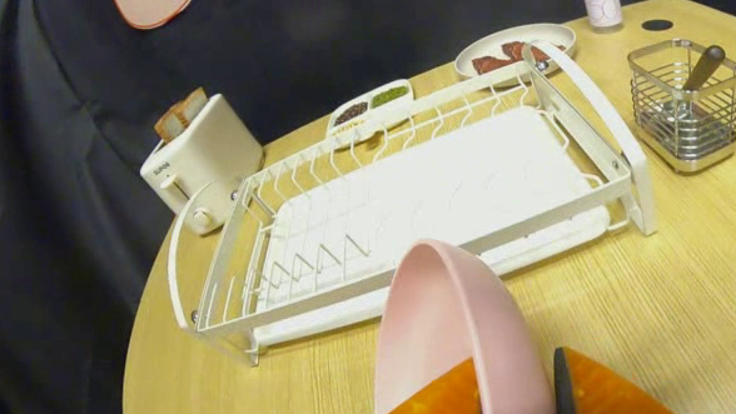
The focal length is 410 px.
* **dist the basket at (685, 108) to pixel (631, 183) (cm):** 9.9
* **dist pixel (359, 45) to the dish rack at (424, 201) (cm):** 48.2
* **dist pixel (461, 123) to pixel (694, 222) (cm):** 30.9
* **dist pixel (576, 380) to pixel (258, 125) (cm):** 85.6
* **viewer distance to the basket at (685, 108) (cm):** 22.7
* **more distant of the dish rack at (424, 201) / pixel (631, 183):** dish rack at (424, 201)
